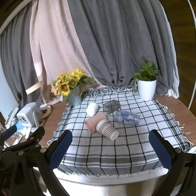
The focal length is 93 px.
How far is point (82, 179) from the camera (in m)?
0.38
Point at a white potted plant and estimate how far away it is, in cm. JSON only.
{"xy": [146, 86], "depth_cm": 56.3}
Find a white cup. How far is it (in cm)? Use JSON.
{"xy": [92, 108], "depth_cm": 55.9}
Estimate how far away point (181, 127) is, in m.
0.37
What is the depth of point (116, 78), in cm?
74.5
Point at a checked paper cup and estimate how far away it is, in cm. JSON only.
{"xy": [107, 130], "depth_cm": 39.7}
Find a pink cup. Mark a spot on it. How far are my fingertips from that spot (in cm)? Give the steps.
Where the fingertips would meet: pixel (111, 129), depth ≈ 12.9 cm
Pink cup: pixel (94, 122), depth ≈ 44.1 cm
Ahead = object depth - fingertip depth = 44.1 - 12.9 = 31.2 cm
Right of the fingertips ≈ -7.7 cm
Down from the fingertips ≈ 5.4 cm
Distance = √(ahead² + right² + down²) = √(31.2² + (-7.7)² + 5.4²) = 32.6 cm
